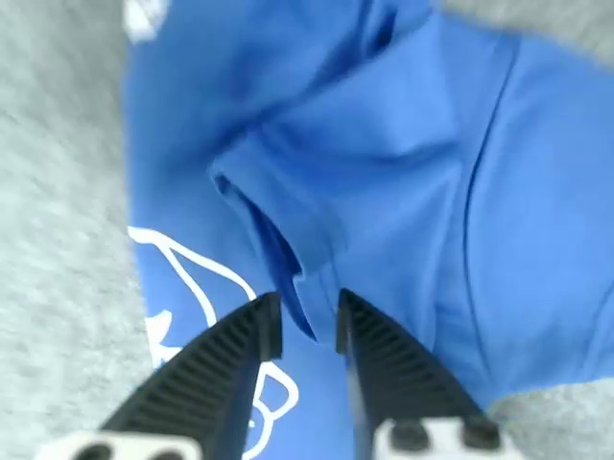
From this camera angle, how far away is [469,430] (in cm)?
7.6

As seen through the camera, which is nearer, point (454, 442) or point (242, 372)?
point (454, 442)

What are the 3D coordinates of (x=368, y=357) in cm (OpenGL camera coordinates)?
(1.6, -3.1, -10.2)

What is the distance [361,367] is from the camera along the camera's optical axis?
9.9 cm

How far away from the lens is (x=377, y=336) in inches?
4.34

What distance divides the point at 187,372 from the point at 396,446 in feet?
0.156

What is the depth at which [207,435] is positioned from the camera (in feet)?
0.263

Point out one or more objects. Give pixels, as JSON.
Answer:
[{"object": "blue shirt", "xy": [403, 163]}]

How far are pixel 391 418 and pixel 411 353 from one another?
23 mm

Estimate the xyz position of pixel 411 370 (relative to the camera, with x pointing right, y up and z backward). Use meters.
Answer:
(0.025, -0.032, -0.096)

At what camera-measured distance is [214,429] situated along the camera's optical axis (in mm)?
81

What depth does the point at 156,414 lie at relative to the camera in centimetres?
8.5

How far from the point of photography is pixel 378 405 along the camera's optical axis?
0.282ft

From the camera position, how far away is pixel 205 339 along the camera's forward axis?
4.26 inches

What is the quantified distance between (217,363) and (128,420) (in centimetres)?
2.3
